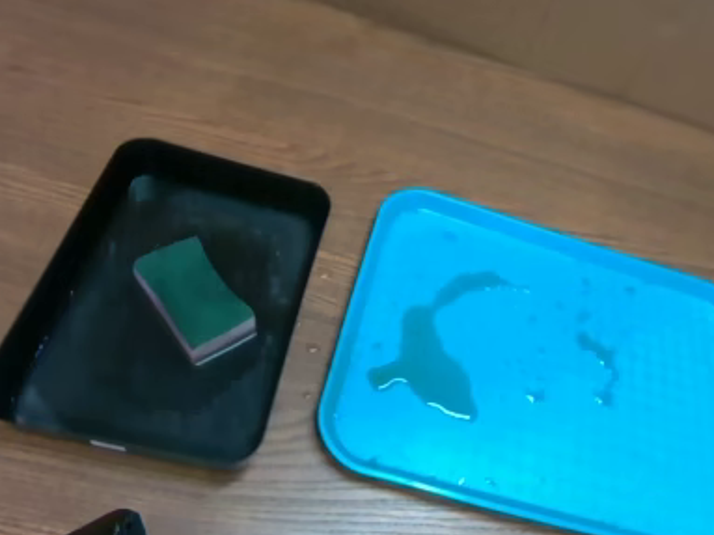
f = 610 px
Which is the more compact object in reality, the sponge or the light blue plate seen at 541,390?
the sponge
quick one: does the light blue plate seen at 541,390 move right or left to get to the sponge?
left
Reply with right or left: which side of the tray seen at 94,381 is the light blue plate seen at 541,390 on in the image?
right
